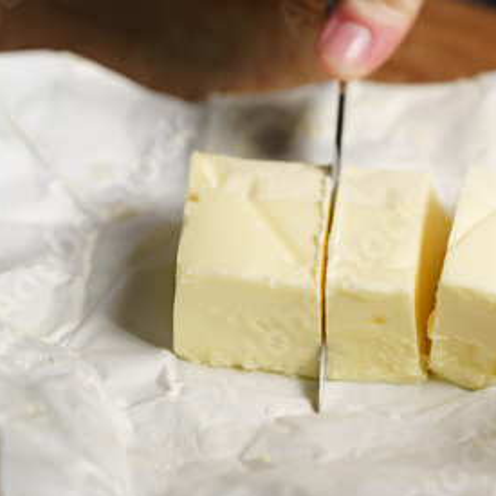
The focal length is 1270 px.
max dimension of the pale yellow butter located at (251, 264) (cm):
5.9
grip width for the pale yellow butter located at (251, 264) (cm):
4.1
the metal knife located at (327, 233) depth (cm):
36.2
